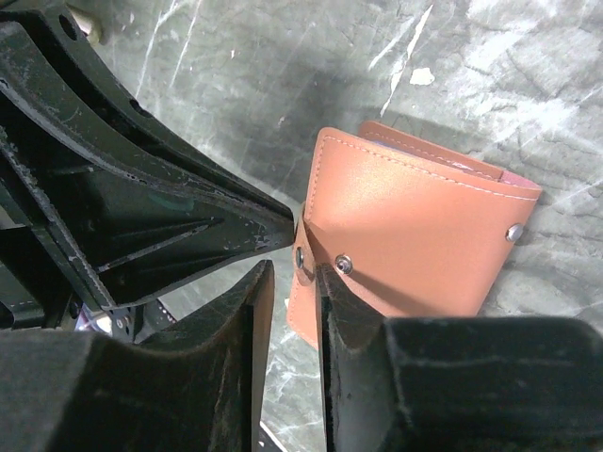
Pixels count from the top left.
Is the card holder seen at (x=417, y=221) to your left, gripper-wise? no
